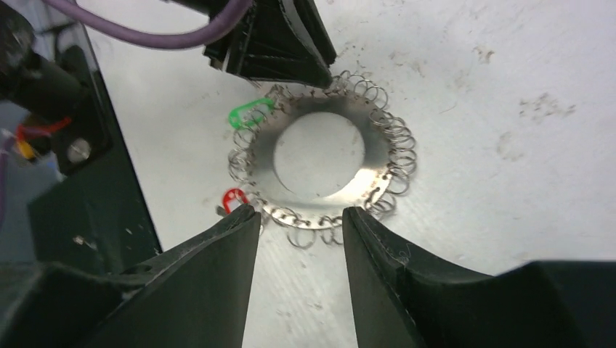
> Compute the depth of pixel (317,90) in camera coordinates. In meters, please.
Roughly 0.316 m.
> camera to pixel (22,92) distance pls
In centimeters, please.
The camera is 33.6 cm from pixel (22,92).
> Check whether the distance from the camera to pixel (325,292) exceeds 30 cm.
no
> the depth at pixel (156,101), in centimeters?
Around 37.1 cm.
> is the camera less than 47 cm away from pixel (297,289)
yes
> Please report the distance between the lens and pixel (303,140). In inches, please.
11.9 in, roughly.
